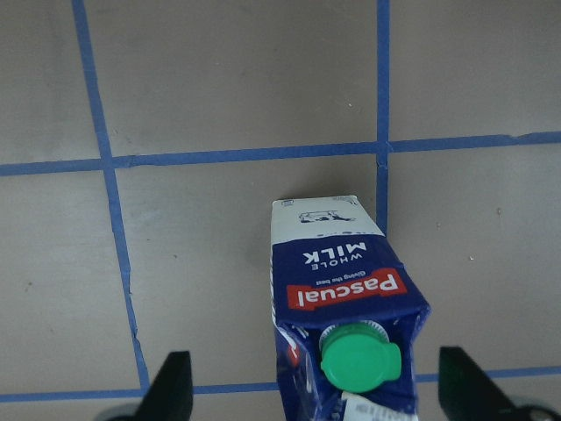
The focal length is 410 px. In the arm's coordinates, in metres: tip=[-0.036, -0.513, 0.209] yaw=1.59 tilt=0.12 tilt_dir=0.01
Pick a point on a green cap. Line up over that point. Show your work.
Green cap: at (359, 357)
Spot straight below the gripper: (307, 319)
Gap right in the image: about 0.023 m
Gap up in the image: about -0.013 m
Image right, in the arm's axes = (cos(yaw), sin(yaw)) = (cos(1.59), sin(1.59)) = (-0.019, 1.000)
Image up, in the arm's axes = (-sin(yaw), cos(yaw)) = (-1.000, -0.019)
Move = gap right * image right + gap up * image up = 0.023 * (-0.019, 1.000) + (-0.013) * (-1.000, -0.019) = (0.013, 0.023) m
Goal = tip + move = (-0.036, -0.513) + (0.013, 0.023) = (-0.023, -0.490) m
Length of the move = sqrt(0.013^2 + 0.023^2) = 0.026 m
Lined up already (within 0.02 m)? 0.026 >= 0.02, so no
